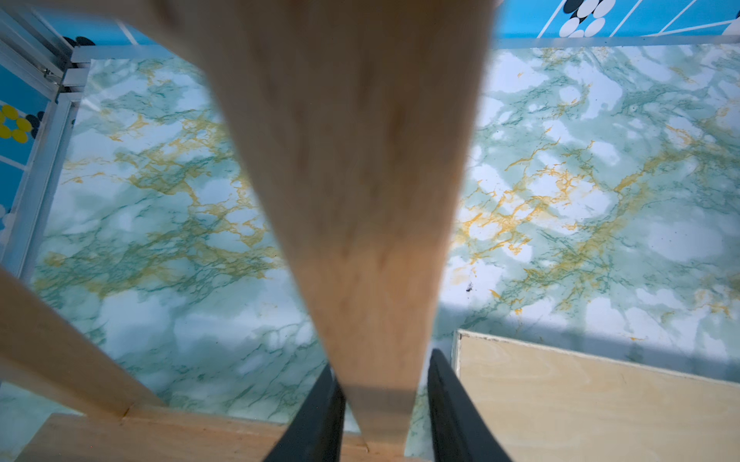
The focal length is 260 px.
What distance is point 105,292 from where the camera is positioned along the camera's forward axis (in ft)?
0.609

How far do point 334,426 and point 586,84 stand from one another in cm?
40.7

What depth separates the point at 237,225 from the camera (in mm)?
212

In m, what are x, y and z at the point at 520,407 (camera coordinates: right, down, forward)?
(0.095, 0.123, 0.179)

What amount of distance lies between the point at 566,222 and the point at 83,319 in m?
0.392

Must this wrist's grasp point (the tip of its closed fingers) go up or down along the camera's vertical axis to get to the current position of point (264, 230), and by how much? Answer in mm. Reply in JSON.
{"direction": "up", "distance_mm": 40}

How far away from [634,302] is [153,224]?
1.343 ft

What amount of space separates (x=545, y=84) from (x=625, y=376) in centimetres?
28.0

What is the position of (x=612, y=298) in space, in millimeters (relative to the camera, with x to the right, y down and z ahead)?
(201, 67, 227)

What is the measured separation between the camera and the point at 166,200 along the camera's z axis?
212 mm

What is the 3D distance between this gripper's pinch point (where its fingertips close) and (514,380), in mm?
139

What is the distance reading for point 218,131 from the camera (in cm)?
23.9

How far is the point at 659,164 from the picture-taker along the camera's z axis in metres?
0.284

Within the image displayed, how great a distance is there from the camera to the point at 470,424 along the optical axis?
6.3 centimetres

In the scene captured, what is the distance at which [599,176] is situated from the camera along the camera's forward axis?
0.883 ft

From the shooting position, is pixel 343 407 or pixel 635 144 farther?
pixel 635 144

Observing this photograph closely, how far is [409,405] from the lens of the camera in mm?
78

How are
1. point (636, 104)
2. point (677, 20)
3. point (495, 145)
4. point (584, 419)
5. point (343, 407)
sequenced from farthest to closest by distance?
1. point (677, 20)
2. point (636, 104)
3. point (495, 145)
4. point (584, 419)
5. point (343, 407)

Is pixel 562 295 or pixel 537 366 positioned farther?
pixel 562 295

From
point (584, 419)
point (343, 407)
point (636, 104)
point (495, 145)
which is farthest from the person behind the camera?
point (636, 104)

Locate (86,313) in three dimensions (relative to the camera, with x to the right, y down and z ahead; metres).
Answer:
(-0.205, 0.063, 0.180)

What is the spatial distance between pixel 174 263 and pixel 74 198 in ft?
0.322

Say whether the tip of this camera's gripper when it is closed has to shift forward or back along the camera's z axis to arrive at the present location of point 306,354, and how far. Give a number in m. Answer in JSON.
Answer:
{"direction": "forward", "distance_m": 0.091}

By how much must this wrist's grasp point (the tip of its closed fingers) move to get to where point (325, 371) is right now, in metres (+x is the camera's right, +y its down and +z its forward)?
(-0.018, -0.006, -0.016)

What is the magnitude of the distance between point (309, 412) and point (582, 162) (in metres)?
0.324

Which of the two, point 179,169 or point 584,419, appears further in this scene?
point 179,169

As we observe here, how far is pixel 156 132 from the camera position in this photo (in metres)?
0.232
